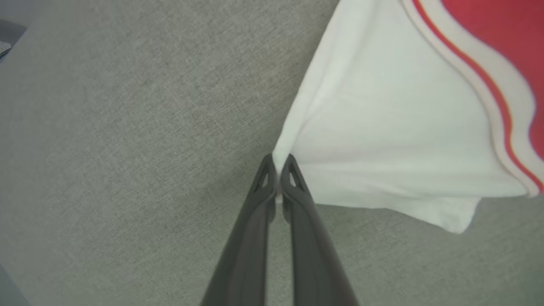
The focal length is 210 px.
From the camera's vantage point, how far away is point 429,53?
111 mm

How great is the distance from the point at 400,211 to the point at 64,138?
22.9cm

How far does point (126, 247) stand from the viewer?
145 millimetres

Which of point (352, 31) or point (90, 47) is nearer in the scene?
point (352, 31)

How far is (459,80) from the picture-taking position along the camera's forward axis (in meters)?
0.111

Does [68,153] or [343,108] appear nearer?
[343,108]

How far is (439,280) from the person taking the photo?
0.129 meters

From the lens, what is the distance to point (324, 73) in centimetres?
11.3

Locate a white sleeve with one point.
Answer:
(395,140)

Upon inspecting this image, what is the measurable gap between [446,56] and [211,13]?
135 mm

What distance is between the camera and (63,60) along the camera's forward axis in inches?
5.27

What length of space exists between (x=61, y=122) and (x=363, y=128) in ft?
0.655

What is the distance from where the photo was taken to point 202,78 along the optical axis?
12.4 cm

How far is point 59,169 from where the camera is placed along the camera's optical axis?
0.143 meters

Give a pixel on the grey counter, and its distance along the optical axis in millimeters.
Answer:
[127,127], 132 millimeters

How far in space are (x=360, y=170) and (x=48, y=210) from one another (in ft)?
0.747

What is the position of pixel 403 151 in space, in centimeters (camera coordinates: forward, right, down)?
(11.7, 7.4, 0.3)

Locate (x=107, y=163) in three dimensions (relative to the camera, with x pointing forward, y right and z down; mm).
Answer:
(137, -112, 12)
